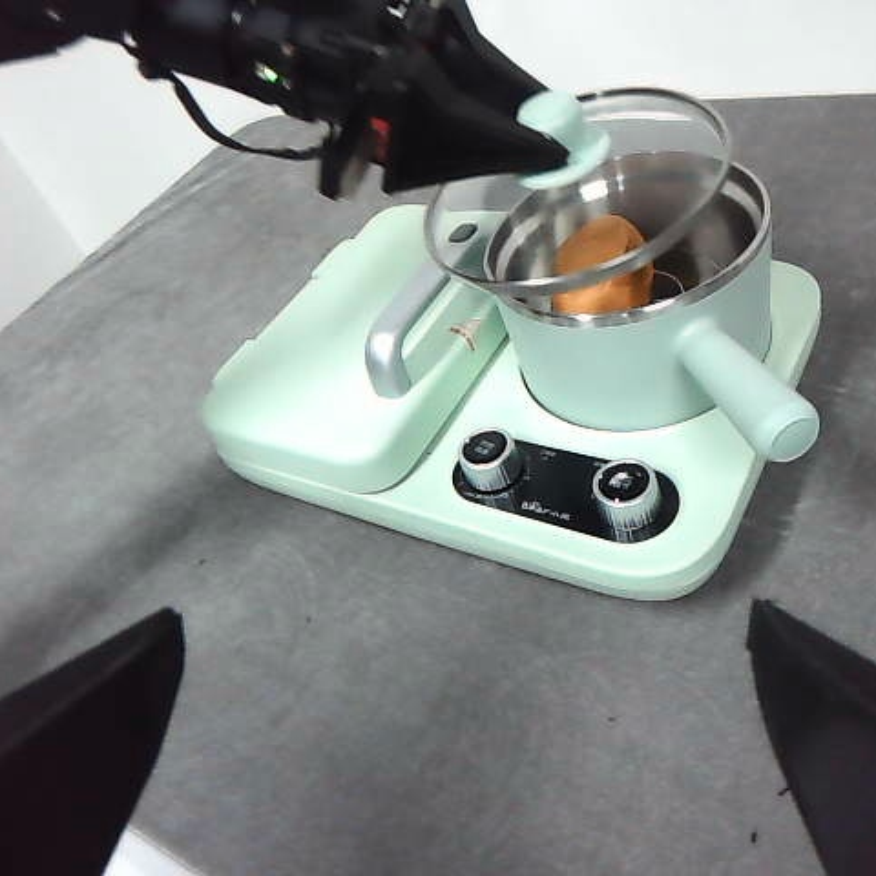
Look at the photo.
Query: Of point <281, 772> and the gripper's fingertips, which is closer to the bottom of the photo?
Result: Point <281, 772>
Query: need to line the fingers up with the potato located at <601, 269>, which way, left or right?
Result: Right
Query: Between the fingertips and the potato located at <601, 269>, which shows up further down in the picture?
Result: The fingertips
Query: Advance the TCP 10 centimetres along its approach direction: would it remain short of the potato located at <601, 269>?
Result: Yes
